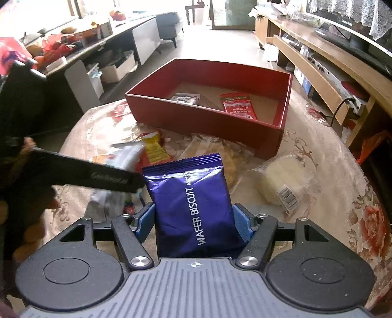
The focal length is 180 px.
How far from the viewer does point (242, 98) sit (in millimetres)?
340

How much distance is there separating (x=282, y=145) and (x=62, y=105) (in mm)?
714

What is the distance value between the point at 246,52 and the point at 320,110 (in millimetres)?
1082

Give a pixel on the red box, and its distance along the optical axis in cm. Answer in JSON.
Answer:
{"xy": [208, 120], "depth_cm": 25.3}

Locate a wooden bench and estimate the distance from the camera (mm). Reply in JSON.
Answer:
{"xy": [326, 70], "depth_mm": 374}

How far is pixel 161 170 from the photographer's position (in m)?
0.146

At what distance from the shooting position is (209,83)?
0.391 m

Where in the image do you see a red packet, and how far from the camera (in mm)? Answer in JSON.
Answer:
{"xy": [239, 106], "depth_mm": 324}

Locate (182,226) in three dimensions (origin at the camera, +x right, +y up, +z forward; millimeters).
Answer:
(-9, -42, 122)

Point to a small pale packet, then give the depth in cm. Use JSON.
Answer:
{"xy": [185, 97], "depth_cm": 34.9}

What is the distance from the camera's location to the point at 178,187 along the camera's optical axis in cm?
13.6

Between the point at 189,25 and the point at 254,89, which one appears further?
the point at 189,25

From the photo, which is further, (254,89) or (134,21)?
(134,21)

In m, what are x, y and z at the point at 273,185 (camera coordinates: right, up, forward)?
(0.090, -0.023, 0.197)

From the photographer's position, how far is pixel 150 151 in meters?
0.268

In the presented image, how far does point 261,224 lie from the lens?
0.084m

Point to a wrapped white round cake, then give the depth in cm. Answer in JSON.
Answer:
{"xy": [287, 176], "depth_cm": 19.6}

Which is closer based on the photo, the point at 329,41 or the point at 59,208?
the point at 59,208

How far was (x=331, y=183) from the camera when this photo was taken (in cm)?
22.0

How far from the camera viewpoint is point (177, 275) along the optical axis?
0.164 feet

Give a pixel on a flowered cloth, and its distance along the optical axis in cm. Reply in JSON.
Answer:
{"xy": [318, 136], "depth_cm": 27.3}

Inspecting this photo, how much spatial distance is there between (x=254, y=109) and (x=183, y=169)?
247 mm

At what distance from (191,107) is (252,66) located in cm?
18.0
